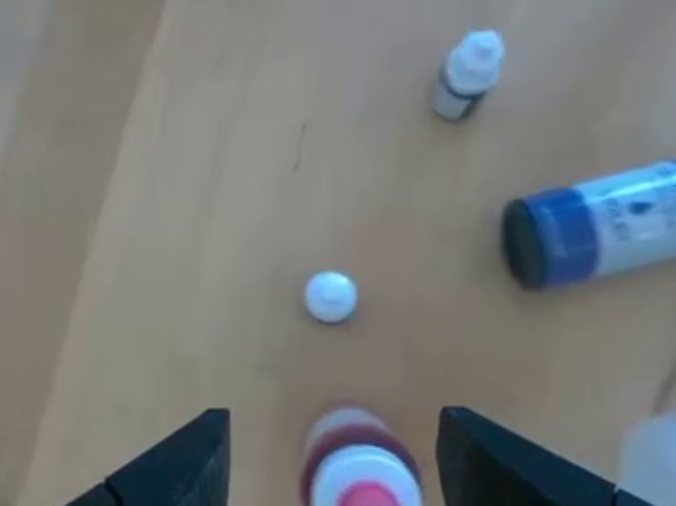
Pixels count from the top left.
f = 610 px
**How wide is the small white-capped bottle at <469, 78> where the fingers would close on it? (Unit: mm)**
around 18 mm

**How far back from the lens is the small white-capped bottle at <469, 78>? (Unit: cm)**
around 21.4 cm

